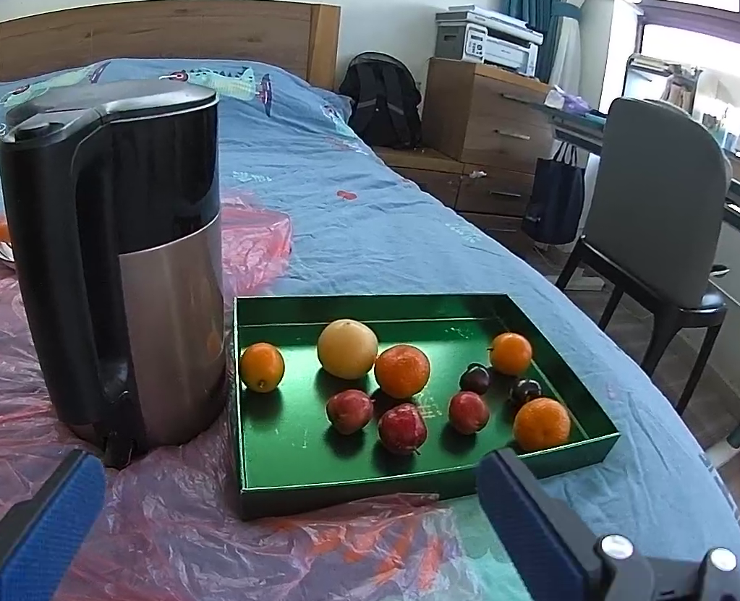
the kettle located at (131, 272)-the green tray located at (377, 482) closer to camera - the kettle
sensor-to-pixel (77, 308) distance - 16cm
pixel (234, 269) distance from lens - 44cm
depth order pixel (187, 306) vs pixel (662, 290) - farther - pixel (662, 290)
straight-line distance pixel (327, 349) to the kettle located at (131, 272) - 19cm
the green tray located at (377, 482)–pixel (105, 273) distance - 20cm
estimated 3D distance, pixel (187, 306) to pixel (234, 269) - 19cm
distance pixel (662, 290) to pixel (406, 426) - 98cm
